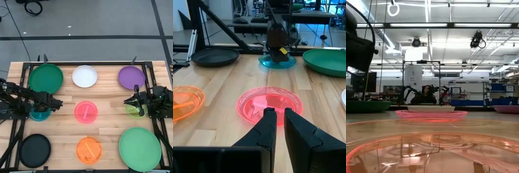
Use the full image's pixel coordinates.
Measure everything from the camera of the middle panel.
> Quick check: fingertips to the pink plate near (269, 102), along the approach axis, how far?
roughly 0.267m
